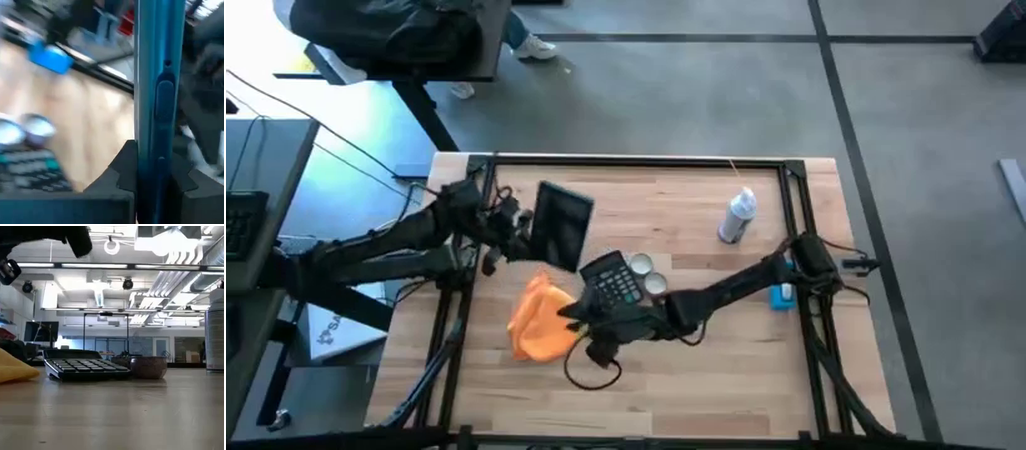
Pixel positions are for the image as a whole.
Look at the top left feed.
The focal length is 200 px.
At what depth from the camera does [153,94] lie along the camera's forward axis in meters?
0.06

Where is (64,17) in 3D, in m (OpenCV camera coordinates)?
(-0.141, -0.281, 0.610)

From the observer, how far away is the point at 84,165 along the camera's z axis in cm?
42.7

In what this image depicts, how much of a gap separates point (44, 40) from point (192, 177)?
26.86 inches

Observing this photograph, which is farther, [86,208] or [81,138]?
[81,138]

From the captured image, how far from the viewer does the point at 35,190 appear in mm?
303

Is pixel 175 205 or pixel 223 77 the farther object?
pixel 223 77

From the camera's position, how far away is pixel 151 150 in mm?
67

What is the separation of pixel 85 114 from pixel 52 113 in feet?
0.33

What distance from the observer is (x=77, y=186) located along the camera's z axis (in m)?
0.38

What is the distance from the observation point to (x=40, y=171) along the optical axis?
33.7 cm

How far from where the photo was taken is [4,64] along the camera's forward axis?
0.55 m

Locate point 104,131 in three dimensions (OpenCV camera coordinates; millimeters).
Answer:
(-19, 54, 557)

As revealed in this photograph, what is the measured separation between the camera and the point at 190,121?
0.20 m

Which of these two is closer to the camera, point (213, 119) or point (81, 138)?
point (213, 119)

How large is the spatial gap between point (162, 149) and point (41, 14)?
65.5 cm

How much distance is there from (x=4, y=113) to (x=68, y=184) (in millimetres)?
203
